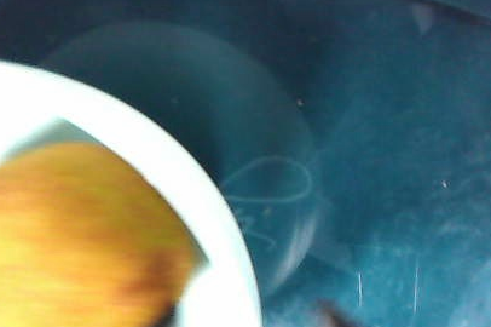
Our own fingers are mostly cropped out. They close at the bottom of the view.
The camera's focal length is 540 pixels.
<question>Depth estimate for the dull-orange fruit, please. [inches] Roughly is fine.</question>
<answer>4 inches.</answer>
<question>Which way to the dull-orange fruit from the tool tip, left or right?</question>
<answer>It's left for the dull-orange fruit.</answer>
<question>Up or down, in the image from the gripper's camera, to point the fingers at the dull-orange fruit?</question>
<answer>Direction: up.</answer>
